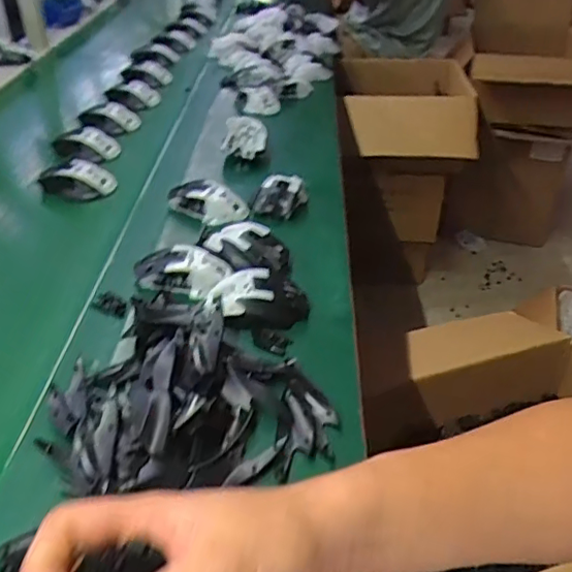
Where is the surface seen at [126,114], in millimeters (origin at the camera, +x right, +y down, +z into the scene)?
(-278, -300, 1044)

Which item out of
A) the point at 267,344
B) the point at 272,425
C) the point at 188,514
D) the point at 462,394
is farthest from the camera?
the point at 462,394

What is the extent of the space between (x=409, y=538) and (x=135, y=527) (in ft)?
0.47

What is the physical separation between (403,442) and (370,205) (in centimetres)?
55.4

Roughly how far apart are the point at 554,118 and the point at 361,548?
1591mm

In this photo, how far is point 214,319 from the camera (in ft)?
1.97

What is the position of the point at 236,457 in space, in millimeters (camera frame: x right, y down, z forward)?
(-42, 147, 513)

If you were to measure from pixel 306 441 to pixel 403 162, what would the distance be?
1.02 meters

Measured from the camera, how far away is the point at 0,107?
134.7 centimetres

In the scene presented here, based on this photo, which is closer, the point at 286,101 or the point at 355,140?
the point at 286,101

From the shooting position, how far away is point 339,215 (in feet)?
2.85

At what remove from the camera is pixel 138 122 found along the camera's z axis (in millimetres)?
1043

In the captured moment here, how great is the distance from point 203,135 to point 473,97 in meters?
0.73

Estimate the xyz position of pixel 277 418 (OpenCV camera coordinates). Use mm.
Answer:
(-8, 121, 545)

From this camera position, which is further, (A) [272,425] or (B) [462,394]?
(B) [462,394]

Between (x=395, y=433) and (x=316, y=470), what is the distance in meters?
0.63

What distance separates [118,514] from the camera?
281 mm

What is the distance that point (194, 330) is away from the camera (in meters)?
0.60

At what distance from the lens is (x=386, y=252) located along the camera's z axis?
149.1 cm

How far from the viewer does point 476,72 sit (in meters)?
1.49

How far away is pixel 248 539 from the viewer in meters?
0.26

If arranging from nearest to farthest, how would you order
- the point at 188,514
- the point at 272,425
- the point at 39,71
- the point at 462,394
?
the point at 188,514, the point at 272,425, the point at 462,394, the point at 39,71
